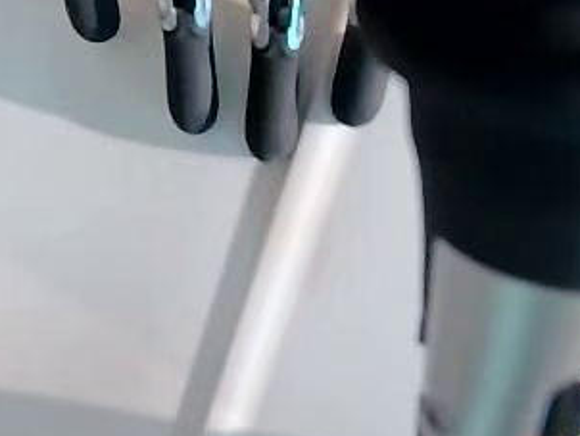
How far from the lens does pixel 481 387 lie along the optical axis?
0.247 ft

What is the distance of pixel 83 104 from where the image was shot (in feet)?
0.595

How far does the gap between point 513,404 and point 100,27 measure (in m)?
0.134

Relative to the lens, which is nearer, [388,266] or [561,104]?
[561,104]

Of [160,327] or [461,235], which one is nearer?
[461,235]

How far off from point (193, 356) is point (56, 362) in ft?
0.170

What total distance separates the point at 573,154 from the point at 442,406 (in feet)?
0.132

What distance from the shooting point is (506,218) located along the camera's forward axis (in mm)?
63

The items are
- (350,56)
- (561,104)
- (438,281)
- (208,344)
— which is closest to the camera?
(561,104)

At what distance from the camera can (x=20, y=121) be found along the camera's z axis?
0.617 ft

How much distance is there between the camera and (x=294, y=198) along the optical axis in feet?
0.559

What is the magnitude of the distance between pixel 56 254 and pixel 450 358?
0.153 m

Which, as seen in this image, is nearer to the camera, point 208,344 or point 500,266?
point 500,266

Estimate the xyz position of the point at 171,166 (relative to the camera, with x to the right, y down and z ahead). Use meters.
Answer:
(-0.036, -0.015, 0.178)

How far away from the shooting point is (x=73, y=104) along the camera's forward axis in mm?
182

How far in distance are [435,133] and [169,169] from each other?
126 mm

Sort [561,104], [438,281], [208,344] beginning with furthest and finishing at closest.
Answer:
[208,344] → [438,281] → [561,104]

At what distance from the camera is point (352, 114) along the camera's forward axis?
0.501ft

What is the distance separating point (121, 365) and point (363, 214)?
9.6 cm

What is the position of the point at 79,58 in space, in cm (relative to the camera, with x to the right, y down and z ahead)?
(-6.3, -4.7, 17.8)

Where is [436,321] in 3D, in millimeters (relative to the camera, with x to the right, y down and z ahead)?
(19, 13, 78)

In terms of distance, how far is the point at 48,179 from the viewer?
0.624 ft

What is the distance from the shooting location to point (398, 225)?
167 millimetres
